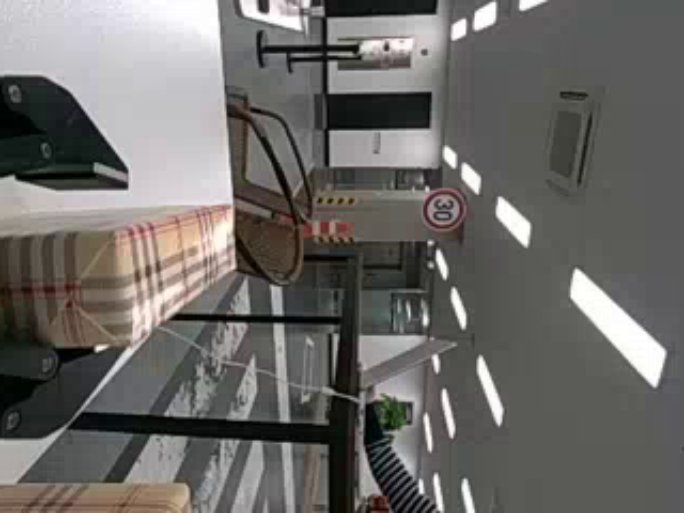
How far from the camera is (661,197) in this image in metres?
2.805

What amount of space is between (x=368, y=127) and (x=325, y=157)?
1.206 metres

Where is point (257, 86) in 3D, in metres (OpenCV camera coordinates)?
(-0.838, -1.673, 4.513)

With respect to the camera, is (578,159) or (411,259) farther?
(411,259)

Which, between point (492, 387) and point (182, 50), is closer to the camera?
point (182, 50)

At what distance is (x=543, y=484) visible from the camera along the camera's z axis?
4.541 m

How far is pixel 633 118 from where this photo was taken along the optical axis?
310.0cm

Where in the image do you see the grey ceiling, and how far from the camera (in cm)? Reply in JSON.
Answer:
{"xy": [680, 161], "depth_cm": 264.1}

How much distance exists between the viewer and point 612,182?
3.369 metres

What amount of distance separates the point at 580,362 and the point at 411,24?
829.0cm

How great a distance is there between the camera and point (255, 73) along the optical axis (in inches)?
175.09

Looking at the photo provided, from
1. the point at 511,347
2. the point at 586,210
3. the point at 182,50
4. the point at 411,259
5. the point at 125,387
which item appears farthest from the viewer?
the point at 411,259

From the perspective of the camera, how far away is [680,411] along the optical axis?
2.611m

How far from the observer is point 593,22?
3.672 metres

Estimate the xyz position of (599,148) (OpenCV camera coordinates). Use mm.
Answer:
(1913, -807, 3537)

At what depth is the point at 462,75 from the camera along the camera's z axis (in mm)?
8478

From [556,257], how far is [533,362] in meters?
1.212

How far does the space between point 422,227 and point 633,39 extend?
5375 millimetres
